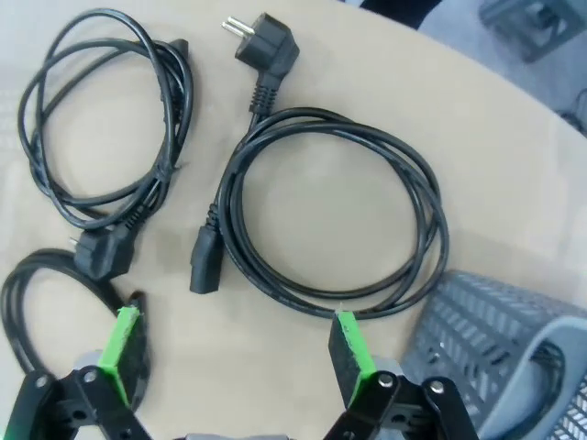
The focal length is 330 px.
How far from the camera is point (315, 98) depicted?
226mm

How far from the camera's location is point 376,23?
0.217m

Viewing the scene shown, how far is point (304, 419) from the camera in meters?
0.262

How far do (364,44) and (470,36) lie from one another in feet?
3.829

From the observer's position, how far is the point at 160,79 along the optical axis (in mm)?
191

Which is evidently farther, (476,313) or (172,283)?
(172,283)

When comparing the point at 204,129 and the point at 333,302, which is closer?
the point at 204,129

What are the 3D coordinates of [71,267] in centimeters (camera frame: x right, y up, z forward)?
(-17.6, -3.1, 22.4)

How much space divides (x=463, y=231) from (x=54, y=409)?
0.892ft

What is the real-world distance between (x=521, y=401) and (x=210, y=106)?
0.416 metres

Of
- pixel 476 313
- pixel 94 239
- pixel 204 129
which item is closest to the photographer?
pixel 476 313

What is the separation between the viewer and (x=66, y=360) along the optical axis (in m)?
0.247

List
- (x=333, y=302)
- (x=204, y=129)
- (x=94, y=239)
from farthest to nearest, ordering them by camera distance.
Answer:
1. (x=333, y=302)
2. (x=204, y=129)
3. (x=94, y=239)

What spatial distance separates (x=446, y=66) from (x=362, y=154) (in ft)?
0.336

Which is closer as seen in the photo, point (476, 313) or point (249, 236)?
point (476, 313)

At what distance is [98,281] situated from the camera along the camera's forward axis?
9.03 inches

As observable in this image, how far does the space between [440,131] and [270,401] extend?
10.18 inches

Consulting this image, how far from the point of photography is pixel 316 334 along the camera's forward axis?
25.0cm

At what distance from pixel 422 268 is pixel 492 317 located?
0.087 metres

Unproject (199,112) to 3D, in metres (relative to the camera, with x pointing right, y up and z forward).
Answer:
(-0.068, 0.084, 0.225)

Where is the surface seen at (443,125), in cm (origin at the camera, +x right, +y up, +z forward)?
(11.4, 7.9, 22.9)

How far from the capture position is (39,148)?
0.210 metres

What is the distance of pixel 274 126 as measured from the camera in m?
0.226
